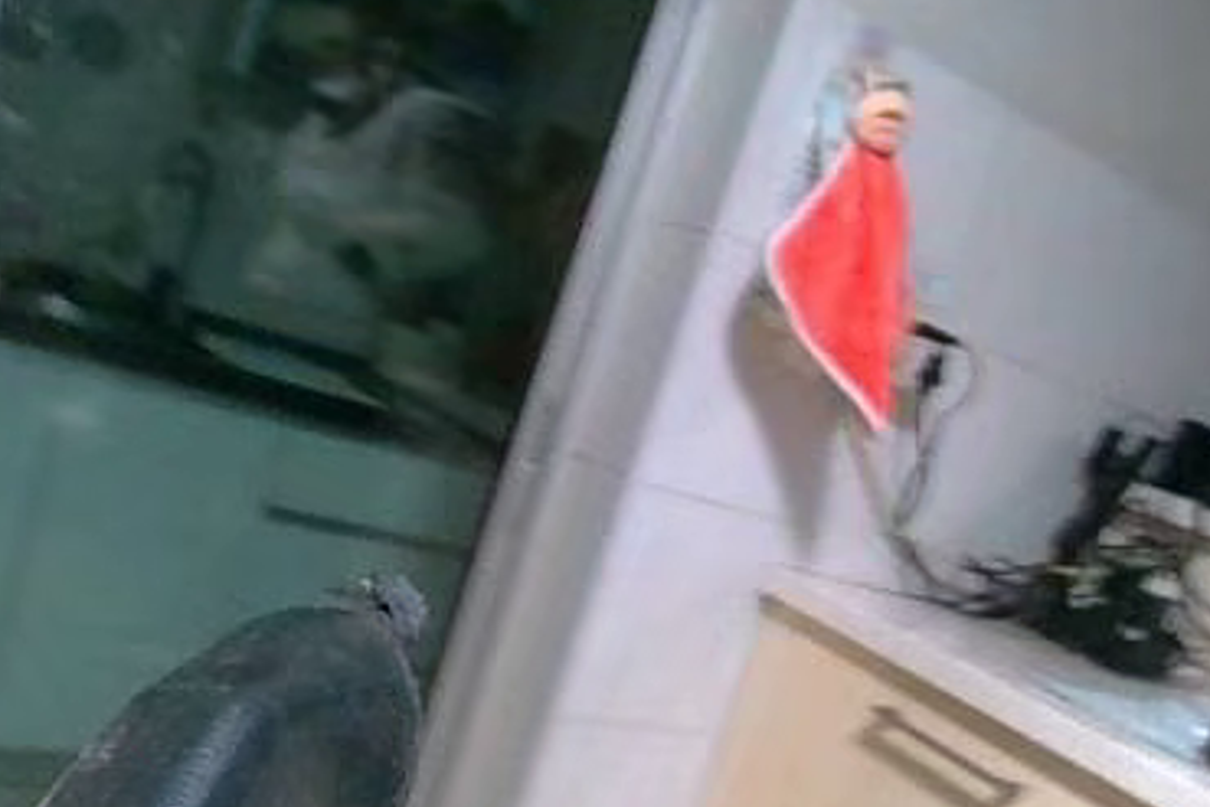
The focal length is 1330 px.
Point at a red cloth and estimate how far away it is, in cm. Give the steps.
Pixel: (832, 259)
Edge pixels: (837, 158), (837, 383)
Apparent span = 383 - 158 = 225 px
Physical span ≈ 19.2 cm
Distance from the camera = focal length * physical span / apparent span = 1330 * 19.2 / 225 = 113.5 cm
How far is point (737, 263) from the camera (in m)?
1.150
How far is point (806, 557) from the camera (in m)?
1.309
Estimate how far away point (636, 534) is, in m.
1.195
